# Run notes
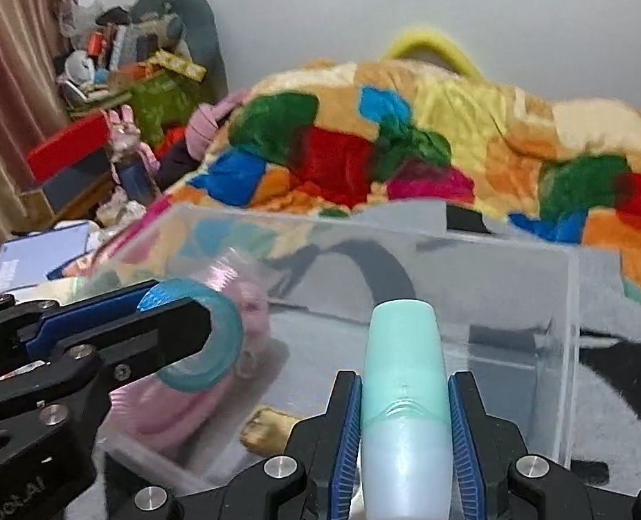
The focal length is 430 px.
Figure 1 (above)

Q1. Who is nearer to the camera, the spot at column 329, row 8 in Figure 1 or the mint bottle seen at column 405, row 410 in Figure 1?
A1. The mint bottle seen at column 405, row 410 in Figure 1 is closest.

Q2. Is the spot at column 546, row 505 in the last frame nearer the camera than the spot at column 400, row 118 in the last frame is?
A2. Yep.

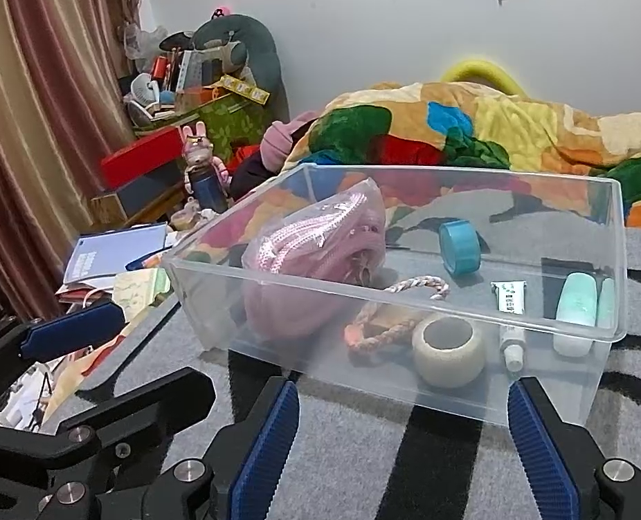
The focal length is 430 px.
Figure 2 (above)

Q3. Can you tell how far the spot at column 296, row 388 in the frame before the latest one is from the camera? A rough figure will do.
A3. I'd estimate 0.24 metres.

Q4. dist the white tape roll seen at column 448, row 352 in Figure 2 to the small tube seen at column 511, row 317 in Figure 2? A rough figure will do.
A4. roughly 0.04 metres

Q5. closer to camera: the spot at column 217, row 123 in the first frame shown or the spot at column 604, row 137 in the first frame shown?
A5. The spot at column 604, row 137 in the first frame shown, I think.

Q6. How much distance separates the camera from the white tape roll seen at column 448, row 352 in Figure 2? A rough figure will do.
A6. 0.17 metres.

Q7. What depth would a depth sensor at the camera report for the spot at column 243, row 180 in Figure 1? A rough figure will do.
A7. That's 0.66 metres.

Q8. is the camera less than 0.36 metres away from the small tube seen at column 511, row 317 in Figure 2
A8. Yep.

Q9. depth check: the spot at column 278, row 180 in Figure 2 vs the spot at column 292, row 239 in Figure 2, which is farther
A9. The spot at column 278, row 180 in Figure 2 is further away.

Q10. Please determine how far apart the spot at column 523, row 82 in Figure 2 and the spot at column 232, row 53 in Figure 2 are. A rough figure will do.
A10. That's roughly 1.23 metres.

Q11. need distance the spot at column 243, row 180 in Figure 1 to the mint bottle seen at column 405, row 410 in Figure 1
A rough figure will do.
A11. 0.60 metres

